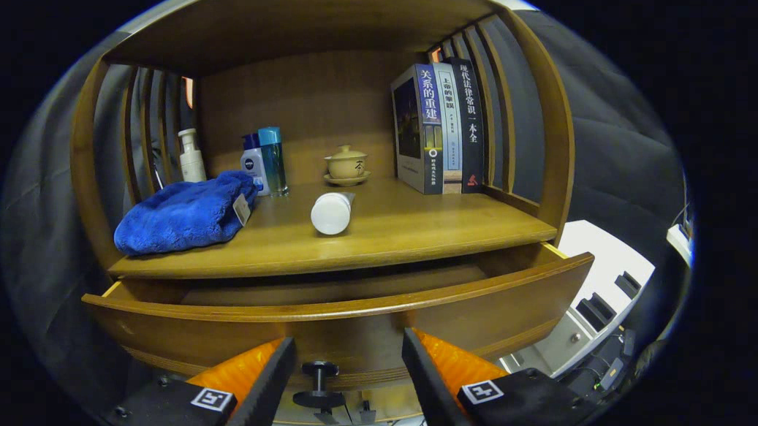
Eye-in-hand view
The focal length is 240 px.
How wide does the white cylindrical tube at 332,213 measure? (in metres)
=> approximately 0.038 metres
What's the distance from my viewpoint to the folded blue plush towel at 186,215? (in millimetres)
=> approximately 221 millimetres
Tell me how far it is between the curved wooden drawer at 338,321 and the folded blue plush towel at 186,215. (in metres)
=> approximately 0.211 metres
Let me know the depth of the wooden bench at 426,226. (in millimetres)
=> approximately 242 millimetres
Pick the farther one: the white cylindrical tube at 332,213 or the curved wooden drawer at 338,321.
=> the white cylindrical tube
